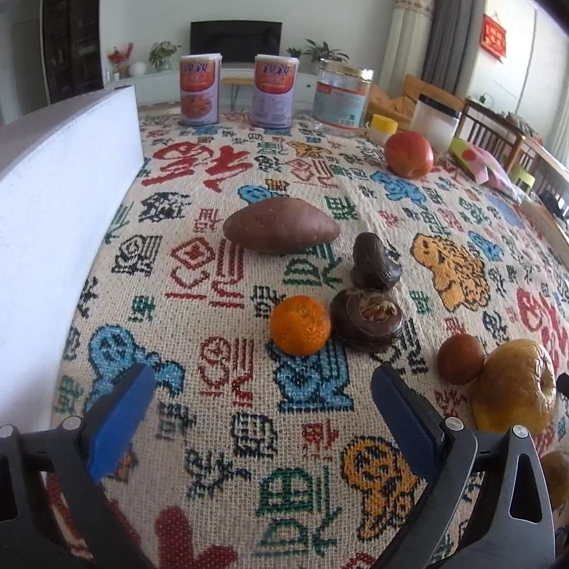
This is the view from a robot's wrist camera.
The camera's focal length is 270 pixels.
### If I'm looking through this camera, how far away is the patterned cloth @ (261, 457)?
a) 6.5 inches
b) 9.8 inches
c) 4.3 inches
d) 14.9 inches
c)

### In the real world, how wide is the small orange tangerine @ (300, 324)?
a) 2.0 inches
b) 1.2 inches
b)

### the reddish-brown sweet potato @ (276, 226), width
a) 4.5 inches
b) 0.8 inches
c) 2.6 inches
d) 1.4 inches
d)

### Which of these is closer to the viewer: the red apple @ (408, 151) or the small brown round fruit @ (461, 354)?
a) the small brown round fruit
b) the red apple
a)

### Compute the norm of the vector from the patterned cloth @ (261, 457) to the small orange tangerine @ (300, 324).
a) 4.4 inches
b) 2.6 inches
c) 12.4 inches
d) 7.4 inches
b)

